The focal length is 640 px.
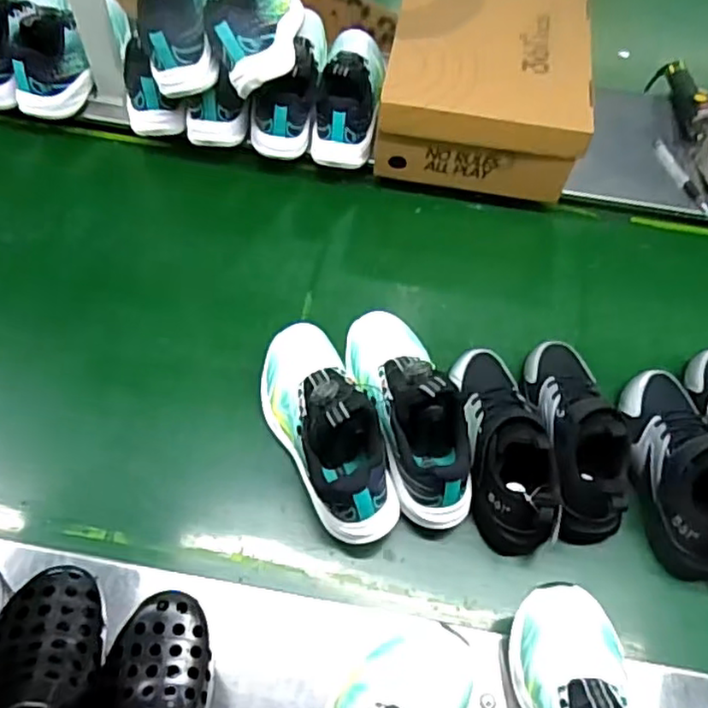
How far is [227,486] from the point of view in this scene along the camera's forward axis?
665 mm

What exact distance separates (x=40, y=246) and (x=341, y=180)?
40.8cm

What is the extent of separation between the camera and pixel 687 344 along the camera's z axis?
0.773 m

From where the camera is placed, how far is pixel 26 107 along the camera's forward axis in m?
0.846

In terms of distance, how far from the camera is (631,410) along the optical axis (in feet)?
2.256

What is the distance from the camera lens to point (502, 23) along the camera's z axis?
83.6 centimetres

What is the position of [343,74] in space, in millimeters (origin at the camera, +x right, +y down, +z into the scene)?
(-13, -343, 792)

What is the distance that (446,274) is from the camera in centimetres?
81.1

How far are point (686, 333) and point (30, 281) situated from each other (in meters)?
0.797

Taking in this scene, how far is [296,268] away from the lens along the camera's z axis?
805mm

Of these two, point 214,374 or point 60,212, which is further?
point 60,212

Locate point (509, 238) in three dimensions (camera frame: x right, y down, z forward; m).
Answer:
(0.204, -0.152, 0.847)

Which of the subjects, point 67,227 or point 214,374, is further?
point 67,227

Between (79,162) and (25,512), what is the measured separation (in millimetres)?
530

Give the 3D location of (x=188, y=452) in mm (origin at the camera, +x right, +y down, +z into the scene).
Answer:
(-176, 105, 686)

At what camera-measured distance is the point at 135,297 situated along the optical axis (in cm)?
78.0

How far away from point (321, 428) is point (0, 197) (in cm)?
60.4

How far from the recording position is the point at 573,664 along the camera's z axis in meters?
0.504

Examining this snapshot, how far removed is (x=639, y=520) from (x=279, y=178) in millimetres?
645

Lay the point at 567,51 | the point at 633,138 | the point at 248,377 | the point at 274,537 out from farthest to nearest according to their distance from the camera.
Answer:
the point at 633,138 > the point at 567,51 > the point at 248,377 > the point at 274,537

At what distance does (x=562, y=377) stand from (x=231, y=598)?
402 millimetres

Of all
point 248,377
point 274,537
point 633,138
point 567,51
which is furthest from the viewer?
point 633,138

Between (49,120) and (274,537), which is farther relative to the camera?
(49,120)
